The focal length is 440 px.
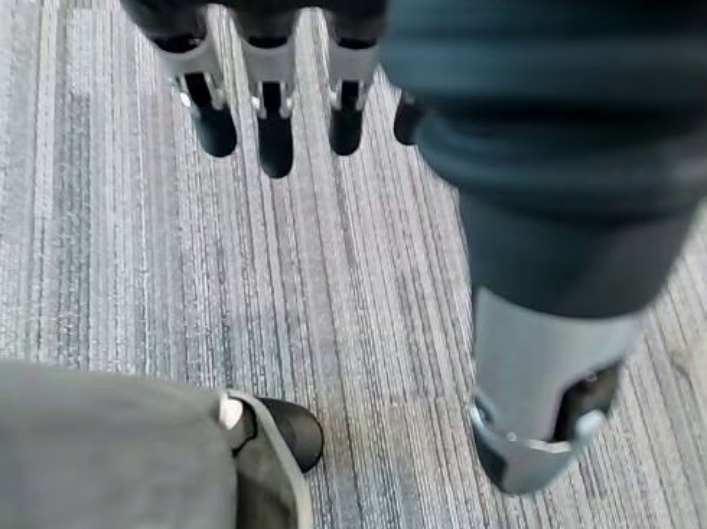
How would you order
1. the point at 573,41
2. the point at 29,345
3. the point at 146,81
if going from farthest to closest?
the point at 146,81 → the point at 29,345 → the point at 573,41

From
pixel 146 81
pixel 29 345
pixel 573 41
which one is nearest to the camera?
pixel 573 41

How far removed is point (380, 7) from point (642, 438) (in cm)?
55.3

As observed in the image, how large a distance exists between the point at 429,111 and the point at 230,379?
1.262 feet

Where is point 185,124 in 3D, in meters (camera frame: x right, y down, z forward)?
(-0.181, -0.151, 0.454)

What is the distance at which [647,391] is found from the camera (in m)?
0.497

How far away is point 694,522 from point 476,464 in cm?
23.9

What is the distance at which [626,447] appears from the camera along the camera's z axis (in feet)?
1.555

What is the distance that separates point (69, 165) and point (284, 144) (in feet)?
1.174

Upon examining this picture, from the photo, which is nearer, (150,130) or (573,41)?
(573,41)

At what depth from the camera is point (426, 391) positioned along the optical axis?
1.437 ft

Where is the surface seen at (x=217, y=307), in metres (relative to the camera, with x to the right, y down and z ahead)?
(-0.130, 0.041, 0.410)

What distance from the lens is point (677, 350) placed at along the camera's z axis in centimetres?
52.2

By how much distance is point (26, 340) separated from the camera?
36.9 cm

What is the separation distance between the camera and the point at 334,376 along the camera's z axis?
420 mm

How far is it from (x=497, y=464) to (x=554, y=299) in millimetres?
36

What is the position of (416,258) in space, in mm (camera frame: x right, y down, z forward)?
(67, -7, 475)

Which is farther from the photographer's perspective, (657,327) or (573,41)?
(657,327)

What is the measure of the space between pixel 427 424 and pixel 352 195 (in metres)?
0.244

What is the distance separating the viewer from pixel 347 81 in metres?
0.153

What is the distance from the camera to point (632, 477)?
1.531 ft

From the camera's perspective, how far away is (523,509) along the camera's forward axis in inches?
16.97
